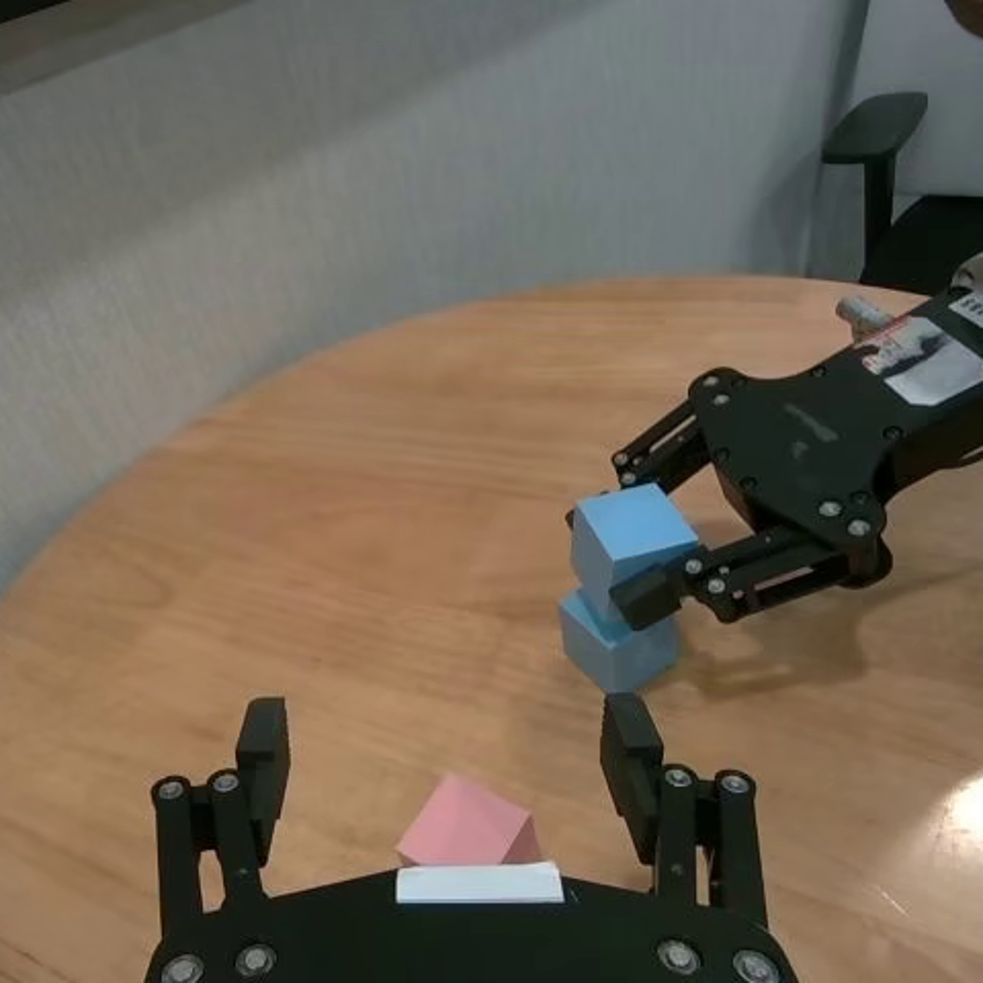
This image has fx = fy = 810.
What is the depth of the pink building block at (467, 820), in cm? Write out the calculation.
Real size ~ 3.5 cm
Opposite edges: (414, 820), (531, 820)
Size in the image = 531 - 414 = 117 px
Distance = focal length * real size / size in the image = 810 * 3.5 / 117 = 24.2 cm
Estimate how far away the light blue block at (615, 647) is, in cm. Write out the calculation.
Real size ~ 4.3 cm
Opposite edges: (561, 632), (673, 665)
Size in the image = sqrt((673 - 561)**2 + (665 - 632)**2) = 117 px
Distance = focal length * real size / size in the image = 810 * 4.3 / 117 = 29.8 cm
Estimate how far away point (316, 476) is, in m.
0.45
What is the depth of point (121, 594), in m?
0.41
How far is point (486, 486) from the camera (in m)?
0.41
